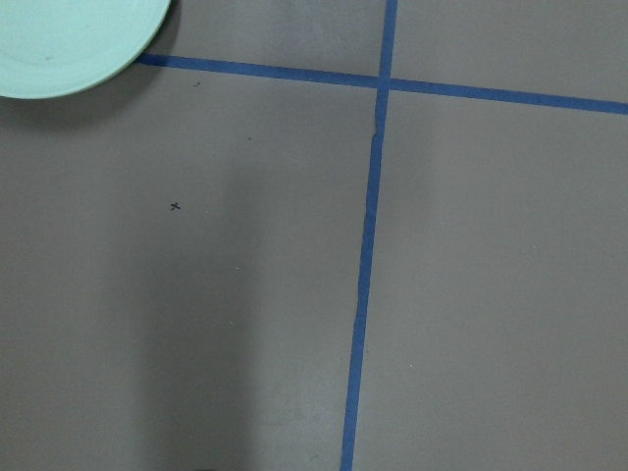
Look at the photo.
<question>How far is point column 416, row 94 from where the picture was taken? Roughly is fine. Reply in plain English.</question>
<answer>Seen from the camera, point column 416, row 94 lies at a depth of 0.40 metres.</answer>
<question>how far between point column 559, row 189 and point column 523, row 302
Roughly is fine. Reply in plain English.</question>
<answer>From point column 559, row 189 to point column 523, row 302 it is 0.10 metres.</answer>
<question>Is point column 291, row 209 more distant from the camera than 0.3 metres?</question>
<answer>Yep</answer>
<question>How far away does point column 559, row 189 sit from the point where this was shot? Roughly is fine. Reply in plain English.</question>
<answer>Seen from the camera, point column 559, row 189 lies at a depth of 0.40 metres.</answer>
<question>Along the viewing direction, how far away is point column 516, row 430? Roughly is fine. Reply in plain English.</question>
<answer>The picture puts point column 516, row 430 at a depth of 0.39 metres.</answer>
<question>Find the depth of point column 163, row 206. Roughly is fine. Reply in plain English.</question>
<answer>The distance from the camera to point column 163, row 206 comes out to 0.39 metres.</answer>
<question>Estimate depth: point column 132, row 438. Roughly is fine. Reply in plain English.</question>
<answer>The z-distance from the camera to point column 132, row 438 is 0.38 metres.</answer>
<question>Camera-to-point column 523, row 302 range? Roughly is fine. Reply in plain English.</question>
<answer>Measured from the camera, point column 523, row 302 is 0.39 metres away.</answer>
